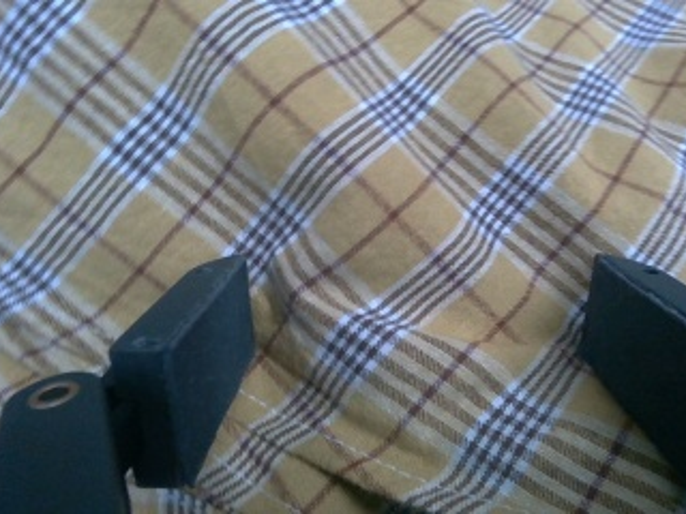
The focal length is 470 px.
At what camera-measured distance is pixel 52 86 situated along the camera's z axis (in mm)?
136

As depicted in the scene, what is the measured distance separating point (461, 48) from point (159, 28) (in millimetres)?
87

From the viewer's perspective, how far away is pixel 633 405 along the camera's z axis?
80mm

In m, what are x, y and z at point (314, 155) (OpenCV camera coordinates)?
(-0.008, -0.027, 0.126)

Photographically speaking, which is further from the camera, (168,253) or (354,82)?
(354,82)

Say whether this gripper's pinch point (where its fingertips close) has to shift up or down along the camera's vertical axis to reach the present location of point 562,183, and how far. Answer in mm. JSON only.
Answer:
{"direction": "up", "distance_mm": 25}

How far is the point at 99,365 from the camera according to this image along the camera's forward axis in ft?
0.336

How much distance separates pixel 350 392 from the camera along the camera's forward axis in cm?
9.7

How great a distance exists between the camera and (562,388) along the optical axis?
0.305ft

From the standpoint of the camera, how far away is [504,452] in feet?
0.295

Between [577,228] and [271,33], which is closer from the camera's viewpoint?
[577,228]

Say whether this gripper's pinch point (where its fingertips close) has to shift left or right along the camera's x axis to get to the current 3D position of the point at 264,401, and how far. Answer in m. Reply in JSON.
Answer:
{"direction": "left", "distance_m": 0.033}

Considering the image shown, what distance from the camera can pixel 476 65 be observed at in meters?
0.137

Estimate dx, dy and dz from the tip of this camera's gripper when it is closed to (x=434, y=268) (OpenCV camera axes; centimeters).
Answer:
(0.4, -0.4, -0.5)

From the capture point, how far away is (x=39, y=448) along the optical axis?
2.11 inches

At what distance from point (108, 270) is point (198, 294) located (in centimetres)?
4.1

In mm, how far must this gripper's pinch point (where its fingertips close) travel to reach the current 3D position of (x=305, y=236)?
30

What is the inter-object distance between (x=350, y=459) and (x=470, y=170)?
7.7 cm

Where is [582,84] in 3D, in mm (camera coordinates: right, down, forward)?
(79, -57, 148)

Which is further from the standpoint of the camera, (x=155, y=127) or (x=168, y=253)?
(x=155, y=127)

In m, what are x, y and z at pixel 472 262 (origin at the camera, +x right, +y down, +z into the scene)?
(0.032, 0.001, 0.113)

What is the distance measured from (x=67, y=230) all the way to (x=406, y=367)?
0.099 meters

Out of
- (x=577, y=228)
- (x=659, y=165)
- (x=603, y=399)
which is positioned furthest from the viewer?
(x=659, y=165)

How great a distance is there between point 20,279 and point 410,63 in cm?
12.0

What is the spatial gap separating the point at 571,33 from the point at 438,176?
0.274ft

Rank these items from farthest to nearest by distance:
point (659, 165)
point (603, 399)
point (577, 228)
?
point (659, 165) → point (577, 228) → point (603, 399)

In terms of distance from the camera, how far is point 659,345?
7.4cm
